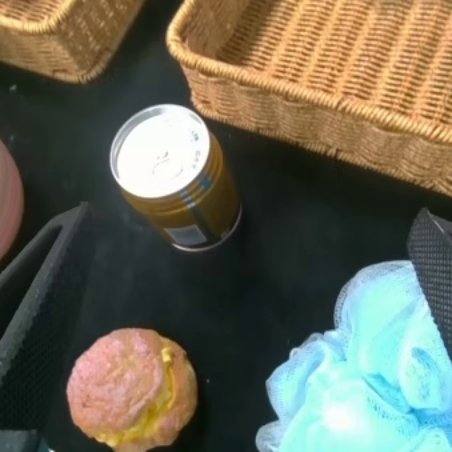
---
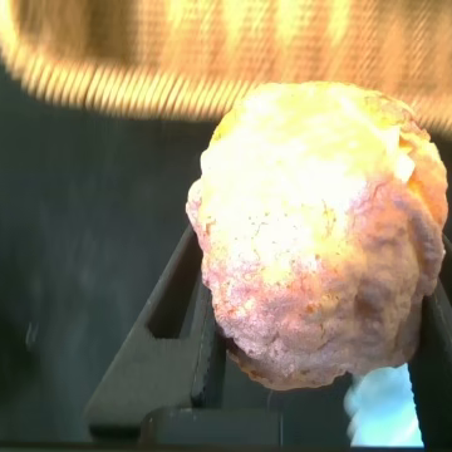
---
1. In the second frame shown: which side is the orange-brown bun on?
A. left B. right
B
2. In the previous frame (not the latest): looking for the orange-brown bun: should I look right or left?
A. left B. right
A
